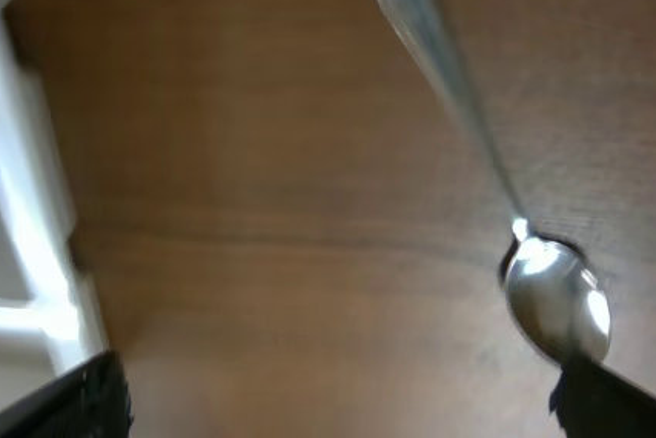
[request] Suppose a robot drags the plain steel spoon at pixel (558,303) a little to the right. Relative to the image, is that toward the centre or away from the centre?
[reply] away from the centre
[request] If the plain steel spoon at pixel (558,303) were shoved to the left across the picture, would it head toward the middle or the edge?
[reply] the middle
